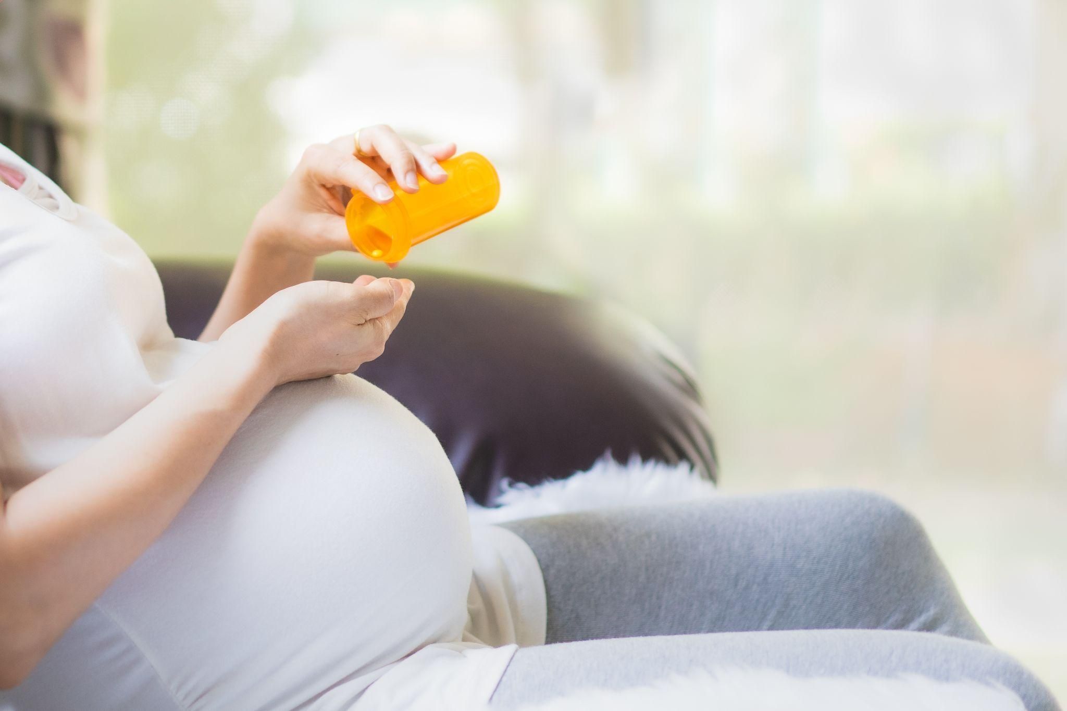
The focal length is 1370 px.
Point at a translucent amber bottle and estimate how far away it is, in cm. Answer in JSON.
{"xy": [423, 209], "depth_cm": 91.1}
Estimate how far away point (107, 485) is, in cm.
74.8
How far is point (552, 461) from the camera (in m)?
1.210
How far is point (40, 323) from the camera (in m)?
0.796
